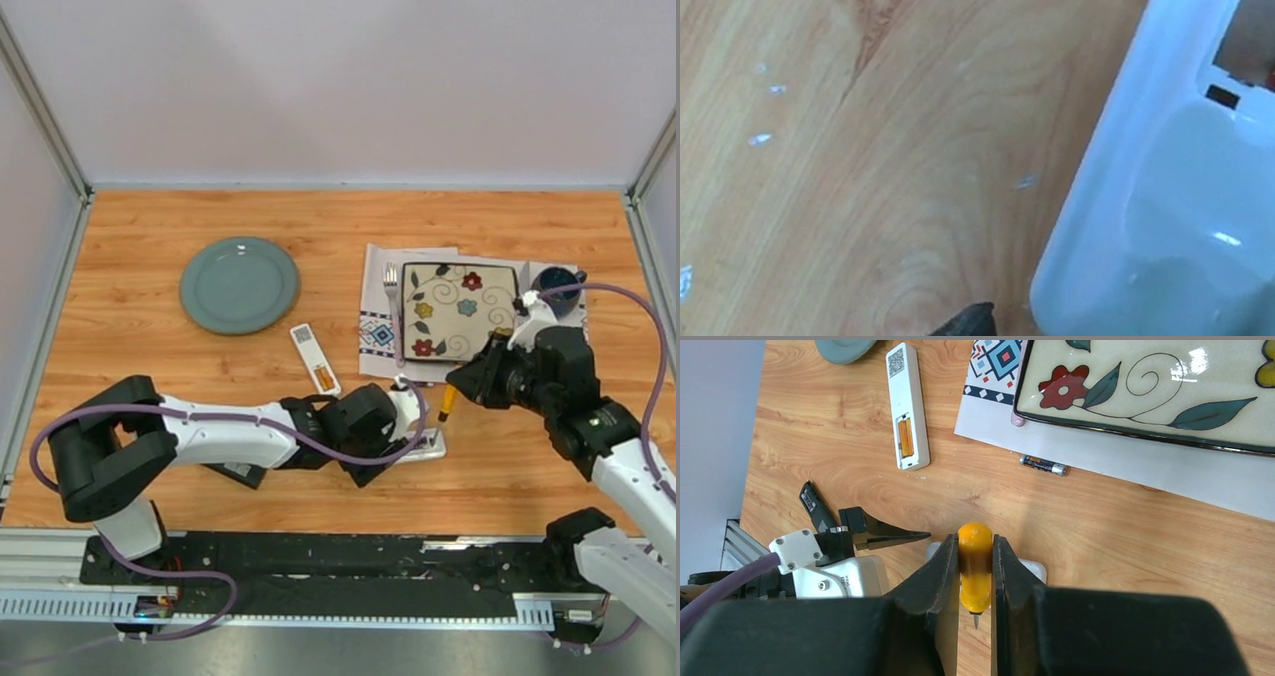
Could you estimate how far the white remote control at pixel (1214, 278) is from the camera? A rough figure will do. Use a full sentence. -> The white remote control at pixel (1214, 278) lies at roughly 12cm from the camera.
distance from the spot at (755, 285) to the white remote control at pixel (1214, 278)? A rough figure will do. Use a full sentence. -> Between the spot at (755, 285) and the white remote control at pixel (1214, 278), the distance is 10cm.
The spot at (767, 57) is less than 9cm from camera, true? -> No
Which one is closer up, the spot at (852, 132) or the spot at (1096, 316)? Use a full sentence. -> In the comparison between the spot at (852, 132) and the spot at (1096, 316), the closer to the camera is the spot at (1096, 316).
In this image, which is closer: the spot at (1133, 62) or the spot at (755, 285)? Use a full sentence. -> For the spot at (1133, 62) versus the spot at (755, 285), closer to the camera is the spot at (1133, 62).
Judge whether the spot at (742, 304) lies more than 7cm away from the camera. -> Yes
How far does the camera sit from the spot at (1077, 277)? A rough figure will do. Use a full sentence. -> As far as I can tell, the spot at (1077, 277) is 13cm from the camera.
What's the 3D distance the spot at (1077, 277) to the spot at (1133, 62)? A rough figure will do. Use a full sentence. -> In the real scene, the spot at (1077, 277) and the spot at (1133, 62) are separated by 4cm, point to point.
